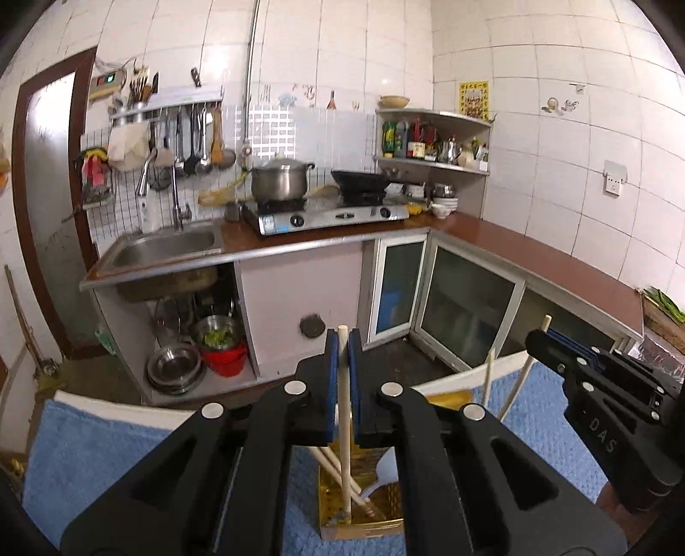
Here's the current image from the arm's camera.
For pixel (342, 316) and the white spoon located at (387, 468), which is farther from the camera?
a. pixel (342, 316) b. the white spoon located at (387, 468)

a.

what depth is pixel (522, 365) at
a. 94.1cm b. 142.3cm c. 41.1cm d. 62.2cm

c.

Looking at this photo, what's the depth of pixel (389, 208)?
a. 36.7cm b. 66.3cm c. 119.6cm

c.

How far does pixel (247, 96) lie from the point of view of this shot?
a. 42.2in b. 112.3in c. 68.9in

a.

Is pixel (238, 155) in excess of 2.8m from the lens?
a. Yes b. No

b.

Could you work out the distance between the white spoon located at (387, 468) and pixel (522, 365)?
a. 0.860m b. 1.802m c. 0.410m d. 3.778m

c.

